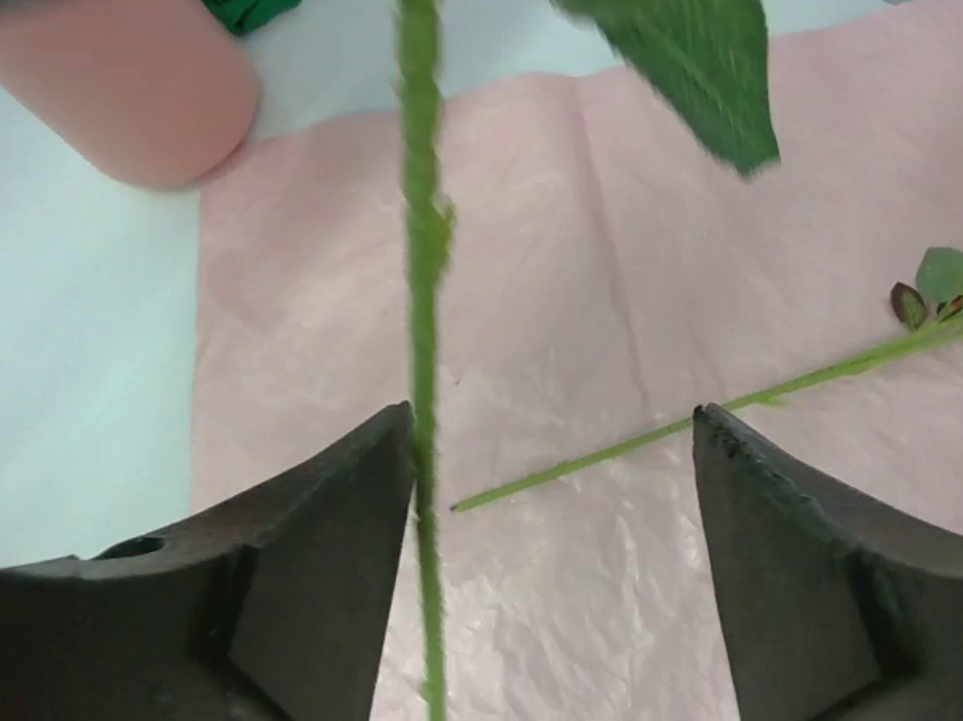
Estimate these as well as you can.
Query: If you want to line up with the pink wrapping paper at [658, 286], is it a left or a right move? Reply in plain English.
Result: The lateral correction needed for the pink wrapping paper is to the right.
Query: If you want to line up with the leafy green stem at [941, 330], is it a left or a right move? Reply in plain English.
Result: The lateral correction needed for the leafy green stem at [941, 330] is to the right.
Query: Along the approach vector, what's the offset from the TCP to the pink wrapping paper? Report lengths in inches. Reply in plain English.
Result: The forward distance from the fingertips along the approach axis to the pink wrapping paper is 7.9 in.
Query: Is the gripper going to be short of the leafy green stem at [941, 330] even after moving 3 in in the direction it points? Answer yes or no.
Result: Yes
